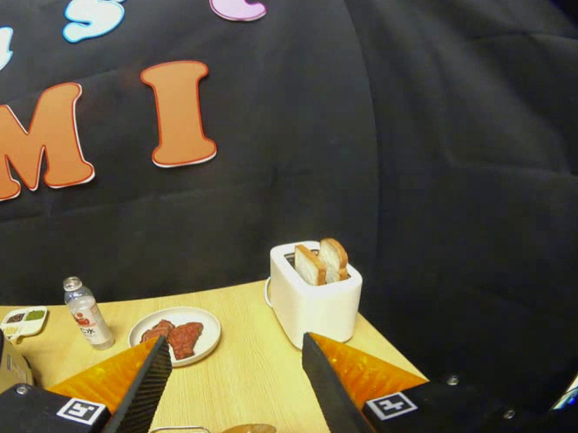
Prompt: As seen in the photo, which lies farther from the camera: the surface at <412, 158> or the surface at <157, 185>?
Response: surface at <412, 158>

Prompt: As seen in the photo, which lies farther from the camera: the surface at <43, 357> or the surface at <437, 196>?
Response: surface at <437, 196>

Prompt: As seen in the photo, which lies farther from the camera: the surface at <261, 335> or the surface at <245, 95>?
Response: surface at <245, 95>

